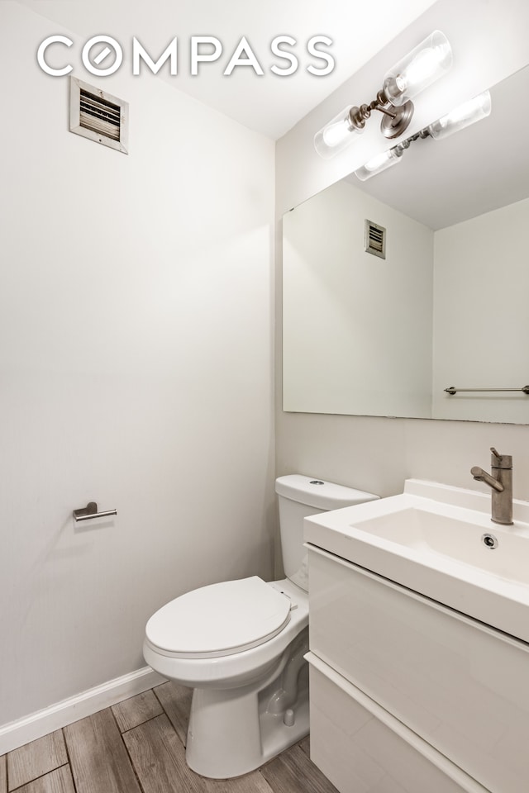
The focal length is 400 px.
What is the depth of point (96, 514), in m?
1.37
